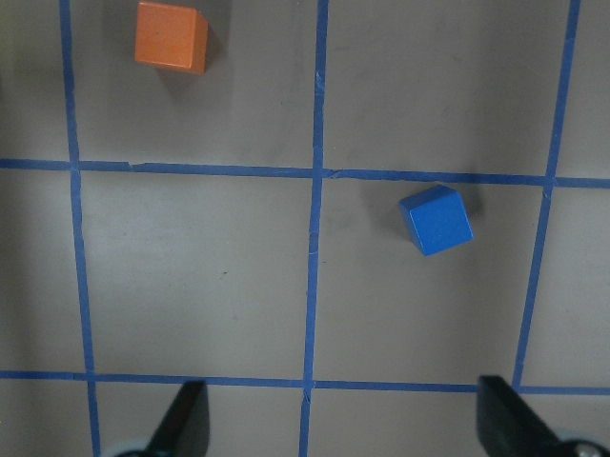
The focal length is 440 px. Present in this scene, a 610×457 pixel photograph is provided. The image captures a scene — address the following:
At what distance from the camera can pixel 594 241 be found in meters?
0.465

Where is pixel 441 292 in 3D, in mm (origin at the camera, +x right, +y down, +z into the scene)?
(145, 69, 478)

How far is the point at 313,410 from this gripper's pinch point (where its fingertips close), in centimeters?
38.1

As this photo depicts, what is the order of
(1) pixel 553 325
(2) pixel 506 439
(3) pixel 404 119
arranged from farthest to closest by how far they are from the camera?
(1) pixel 553 325 → (3) pixel 404 119 → (2) pixel 506 439

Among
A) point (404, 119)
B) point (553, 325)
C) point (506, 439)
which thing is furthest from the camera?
point (553, 325)

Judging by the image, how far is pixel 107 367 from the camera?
1.629 ft

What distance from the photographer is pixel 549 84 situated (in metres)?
0.430

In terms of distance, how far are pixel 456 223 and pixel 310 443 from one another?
1.016 ft

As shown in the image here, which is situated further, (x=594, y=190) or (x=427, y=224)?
(x=594, y=190)

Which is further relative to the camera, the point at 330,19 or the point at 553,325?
the point at 553,325

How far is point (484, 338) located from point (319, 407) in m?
0.201

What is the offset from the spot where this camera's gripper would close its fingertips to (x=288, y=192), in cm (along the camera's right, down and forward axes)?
(-3.1, -9.4, 29.3)

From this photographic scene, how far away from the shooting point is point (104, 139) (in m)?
0.440

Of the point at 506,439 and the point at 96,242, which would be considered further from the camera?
the point at 96,242

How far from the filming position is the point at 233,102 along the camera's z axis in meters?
0.433

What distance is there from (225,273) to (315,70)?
22.6 cm

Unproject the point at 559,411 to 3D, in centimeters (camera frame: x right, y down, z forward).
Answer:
(29.2, 21.3, 51.1)

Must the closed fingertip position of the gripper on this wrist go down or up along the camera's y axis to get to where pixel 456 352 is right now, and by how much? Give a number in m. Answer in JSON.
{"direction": "down", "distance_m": 0.081}

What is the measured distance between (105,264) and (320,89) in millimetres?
288

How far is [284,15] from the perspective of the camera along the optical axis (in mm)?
416

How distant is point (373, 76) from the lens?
0.428m

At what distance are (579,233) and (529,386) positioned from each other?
182 mm

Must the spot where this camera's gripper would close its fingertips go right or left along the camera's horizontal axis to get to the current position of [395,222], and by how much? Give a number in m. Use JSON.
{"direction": "right", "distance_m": 0.080}

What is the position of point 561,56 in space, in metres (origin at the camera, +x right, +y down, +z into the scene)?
(0.245, -0.166, 0.424)

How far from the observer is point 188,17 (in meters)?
0.371

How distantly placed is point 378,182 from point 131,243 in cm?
26.5

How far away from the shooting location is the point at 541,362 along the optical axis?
497mm
